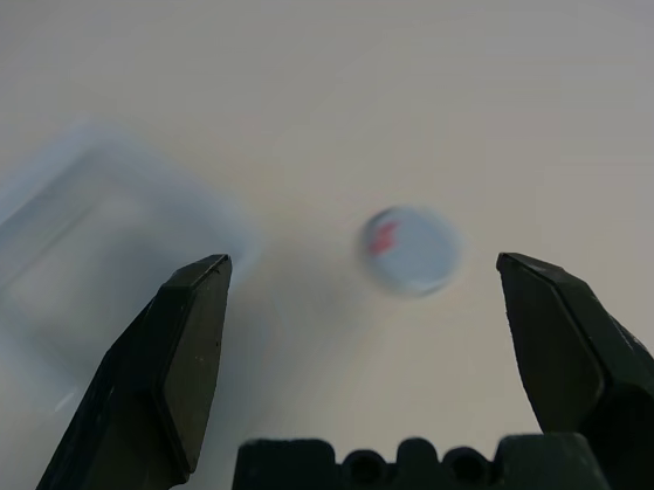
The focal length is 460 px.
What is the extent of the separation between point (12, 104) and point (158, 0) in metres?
0.140

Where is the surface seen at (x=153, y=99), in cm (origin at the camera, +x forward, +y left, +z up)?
(30.9, 11.7, 9.8)

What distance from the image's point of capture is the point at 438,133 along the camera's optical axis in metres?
0.309

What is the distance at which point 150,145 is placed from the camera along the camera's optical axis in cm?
28.8

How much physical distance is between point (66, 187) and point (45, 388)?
119 millimetres

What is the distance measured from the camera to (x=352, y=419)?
0.708ft

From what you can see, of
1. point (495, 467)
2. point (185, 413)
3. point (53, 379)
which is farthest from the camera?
point (53, 379)

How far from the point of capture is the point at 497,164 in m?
0.299

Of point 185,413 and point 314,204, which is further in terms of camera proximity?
point 314,204

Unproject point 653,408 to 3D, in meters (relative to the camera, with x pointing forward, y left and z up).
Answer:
(0.072, -0.051, -0.026)

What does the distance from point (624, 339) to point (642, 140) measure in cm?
30.1

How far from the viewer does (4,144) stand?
0.933 feet

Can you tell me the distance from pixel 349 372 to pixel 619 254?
0.178m

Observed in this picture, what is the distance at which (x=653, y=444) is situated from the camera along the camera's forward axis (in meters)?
0.072

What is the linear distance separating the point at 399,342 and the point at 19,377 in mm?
184

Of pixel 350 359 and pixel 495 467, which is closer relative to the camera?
pixel 495 467

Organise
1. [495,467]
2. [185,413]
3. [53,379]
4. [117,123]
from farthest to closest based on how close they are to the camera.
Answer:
[117,123]
[53,379]
[185,413]
[495,467]

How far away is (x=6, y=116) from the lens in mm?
296

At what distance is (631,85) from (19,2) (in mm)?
472

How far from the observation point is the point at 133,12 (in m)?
0.353

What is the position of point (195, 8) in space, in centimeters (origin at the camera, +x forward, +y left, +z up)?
(35.9, 10.3, 18.6)

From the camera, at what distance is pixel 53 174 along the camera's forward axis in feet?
0.903
